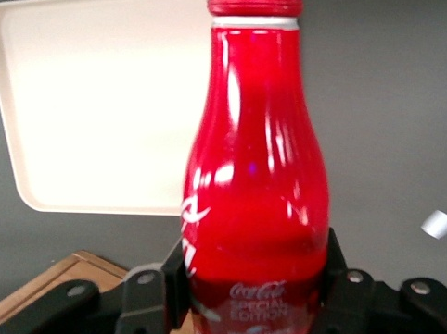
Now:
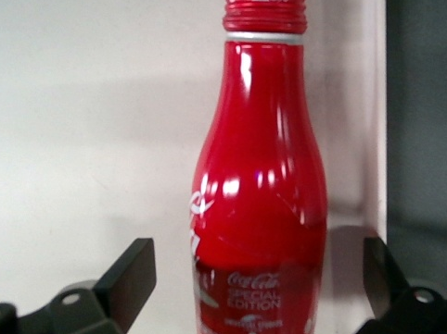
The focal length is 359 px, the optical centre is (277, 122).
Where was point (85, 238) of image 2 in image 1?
[157, 138]
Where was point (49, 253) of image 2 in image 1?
[137, 148]
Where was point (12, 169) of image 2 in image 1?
[120, 106]
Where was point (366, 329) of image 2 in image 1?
on the gripper
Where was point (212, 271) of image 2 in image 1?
moved
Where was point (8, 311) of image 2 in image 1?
on the gripper
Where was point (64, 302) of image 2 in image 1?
on the gripper
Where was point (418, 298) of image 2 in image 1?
on the gripper
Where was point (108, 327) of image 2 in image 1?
on the gripper
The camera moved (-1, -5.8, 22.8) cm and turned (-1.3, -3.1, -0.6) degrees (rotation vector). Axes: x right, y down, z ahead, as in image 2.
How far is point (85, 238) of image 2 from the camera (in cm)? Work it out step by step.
In image 1: (157, 138)
Lens distortion: small
Without the rotation = (157, 138) rotated by (1.3, 3.1, 0.6) degrees = (178, 129)
Disparity in y = 129 - 238 = -109 px
Pixels from centre = 129 - 122 = 7 px
Depth = (focal length * move down - pixels from centre * move ahead) / disparity = (359 * (-5.8) - 7 * 22.8) / (-109) = (-2082.2 - 159.6) / (-109) = -2241.8 / (-109) = 20.6 cm
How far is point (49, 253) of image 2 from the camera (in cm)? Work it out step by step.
In image 1: (137, 148)
Lens distortion: small
Without the rotation = (137, 148) rotated by (1.3, 3.1, 0.6) degrees = (159, 138)
Disparity in y = 138 - 253 = -115 px
Pixels from centre = 138 - 122 = 16 px
Depth = (focal length * move down - pixels from centre * move ahead) / disparity = (359 * (-5.8) - 16 * 22.8) / (-115) = (-2082.2 - 364.8) / (-115) = -2447 / (-115) = 21.3 cm
